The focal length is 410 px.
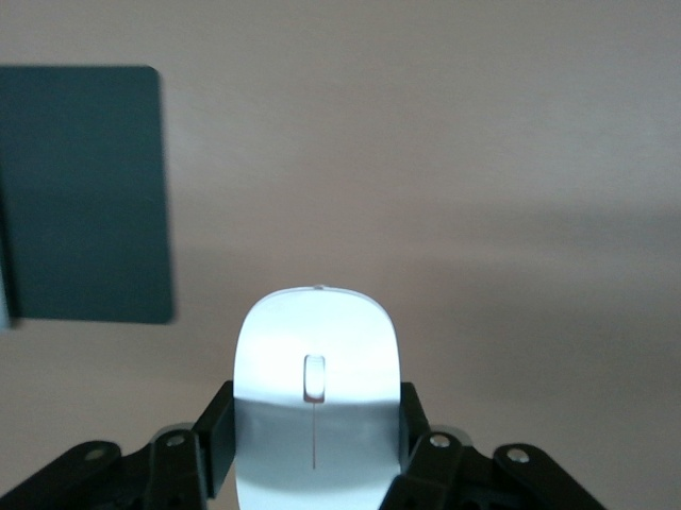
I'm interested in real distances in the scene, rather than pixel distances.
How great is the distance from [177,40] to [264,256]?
17.5cm

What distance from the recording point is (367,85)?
0.999 feet

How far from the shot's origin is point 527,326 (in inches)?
13.18

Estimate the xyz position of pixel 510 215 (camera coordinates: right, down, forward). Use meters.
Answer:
(0.128, -0.034, 0.317)

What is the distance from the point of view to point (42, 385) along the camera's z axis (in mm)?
373

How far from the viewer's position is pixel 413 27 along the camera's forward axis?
0.966 ft

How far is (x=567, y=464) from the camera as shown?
0.357 metres

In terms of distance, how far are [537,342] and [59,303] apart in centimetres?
40.7

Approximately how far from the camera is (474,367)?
0.344 meters

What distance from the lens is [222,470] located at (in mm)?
132

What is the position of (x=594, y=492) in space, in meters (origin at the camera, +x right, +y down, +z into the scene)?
(0.221, 0.206, 0.361)

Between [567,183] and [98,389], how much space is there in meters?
0.434

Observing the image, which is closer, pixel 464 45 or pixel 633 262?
pixel 464 45

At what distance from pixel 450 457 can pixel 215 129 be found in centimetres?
28.9

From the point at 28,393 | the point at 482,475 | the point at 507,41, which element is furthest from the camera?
the point at 28,393

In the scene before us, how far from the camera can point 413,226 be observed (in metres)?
0.324

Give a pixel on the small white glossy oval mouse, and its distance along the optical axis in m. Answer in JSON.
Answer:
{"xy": [316, 408], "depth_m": 0.141}

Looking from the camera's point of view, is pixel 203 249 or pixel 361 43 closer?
pixel 361 43
